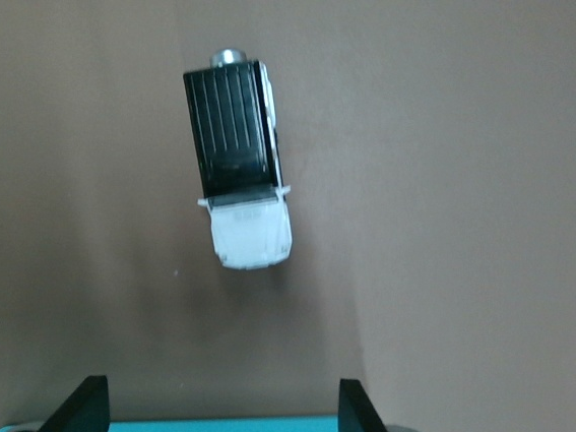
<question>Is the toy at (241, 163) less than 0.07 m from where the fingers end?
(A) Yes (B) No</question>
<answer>(B) No</answer>
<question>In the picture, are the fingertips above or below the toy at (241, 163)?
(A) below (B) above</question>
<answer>(A) below</answer>
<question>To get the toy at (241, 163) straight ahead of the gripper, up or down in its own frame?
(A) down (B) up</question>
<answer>(B) up</answer>
